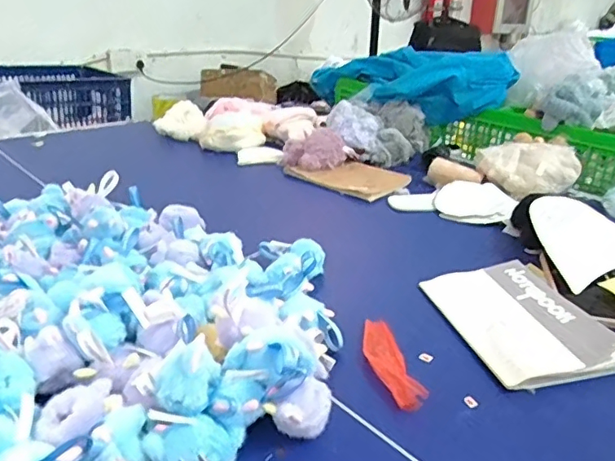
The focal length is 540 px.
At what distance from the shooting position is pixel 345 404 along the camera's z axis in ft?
1.59

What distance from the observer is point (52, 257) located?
653 mm

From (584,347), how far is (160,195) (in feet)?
2.46

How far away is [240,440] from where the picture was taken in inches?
16.76

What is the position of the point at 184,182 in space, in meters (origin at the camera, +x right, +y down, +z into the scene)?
(-0.234, -0.091, 1.041)

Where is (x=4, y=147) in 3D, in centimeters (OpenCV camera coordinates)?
(-61.7, -16.9, 113.1)

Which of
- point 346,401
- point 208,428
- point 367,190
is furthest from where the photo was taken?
point 367,190

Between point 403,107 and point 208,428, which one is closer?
point 208,428

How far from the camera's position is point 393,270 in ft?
2.34

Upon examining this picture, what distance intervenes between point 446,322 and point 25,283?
17.86 inches

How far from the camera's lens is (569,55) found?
1.11 m

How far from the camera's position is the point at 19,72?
5.897 ft

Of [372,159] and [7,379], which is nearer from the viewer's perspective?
[7,379]

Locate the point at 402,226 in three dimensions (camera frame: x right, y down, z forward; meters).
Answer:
(0.148, -0.006, 0.827)

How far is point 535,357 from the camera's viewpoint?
526mm

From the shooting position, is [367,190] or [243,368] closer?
[243,368]

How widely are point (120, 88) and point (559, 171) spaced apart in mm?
1458

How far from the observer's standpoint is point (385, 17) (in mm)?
1993

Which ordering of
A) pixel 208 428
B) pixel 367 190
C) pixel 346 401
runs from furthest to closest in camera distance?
pixel 367 190
pixel 346 401
pixel 208 428

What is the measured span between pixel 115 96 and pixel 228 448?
166.8cm

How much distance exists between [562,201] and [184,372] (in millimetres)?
586

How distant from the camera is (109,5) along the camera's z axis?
7.356 feet

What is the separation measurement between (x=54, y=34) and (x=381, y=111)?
1.65 m
